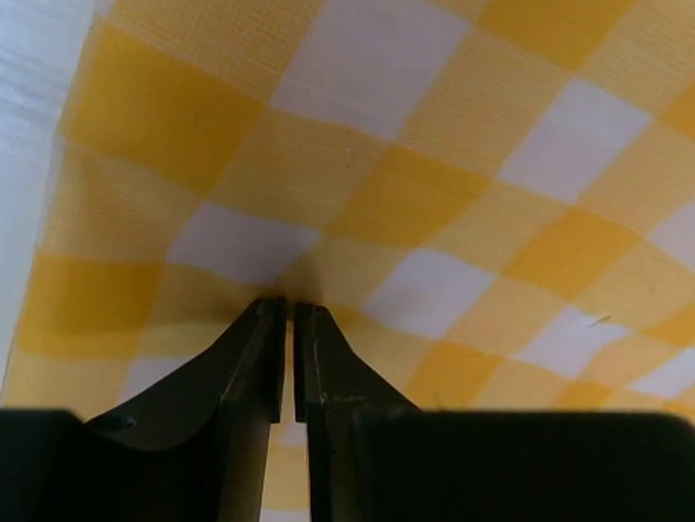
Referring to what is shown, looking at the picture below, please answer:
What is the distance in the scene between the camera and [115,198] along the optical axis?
0.356 ft

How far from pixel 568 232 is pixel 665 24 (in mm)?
49

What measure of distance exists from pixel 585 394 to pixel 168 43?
16.9cm

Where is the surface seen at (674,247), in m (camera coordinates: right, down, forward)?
(0.085, -0.004, 0.159)

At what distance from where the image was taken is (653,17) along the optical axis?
0.374 ft

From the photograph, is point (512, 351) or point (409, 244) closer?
point (409, 244)

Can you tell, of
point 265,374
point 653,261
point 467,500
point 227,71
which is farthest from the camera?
point 653,261

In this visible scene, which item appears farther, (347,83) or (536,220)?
(536,220)

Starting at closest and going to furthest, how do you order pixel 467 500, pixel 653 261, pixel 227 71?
1. pixel 467 500
2. pixel 227 71
3. pixel 653 261

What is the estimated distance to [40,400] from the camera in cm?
13.4

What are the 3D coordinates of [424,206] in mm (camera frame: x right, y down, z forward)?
(16, -12, 129)

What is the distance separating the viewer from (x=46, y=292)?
118 mm

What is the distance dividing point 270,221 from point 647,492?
0.096 meters

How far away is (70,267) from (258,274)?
39mm

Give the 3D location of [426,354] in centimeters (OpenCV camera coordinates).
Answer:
(2.1, 2.5, 16.4)

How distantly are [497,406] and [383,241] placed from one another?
0.086m

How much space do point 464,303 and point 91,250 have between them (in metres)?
0.090

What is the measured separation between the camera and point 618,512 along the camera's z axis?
0.032 metres

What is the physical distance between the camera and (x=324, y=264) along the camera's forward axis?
0.133m

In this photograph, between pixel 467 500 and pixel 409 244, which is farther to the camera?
pixel 409 244

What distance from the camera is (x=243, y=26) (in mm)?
95

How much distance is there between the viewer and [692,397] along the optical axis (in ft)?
0.715

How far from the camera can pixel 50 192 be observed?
10.8 cm
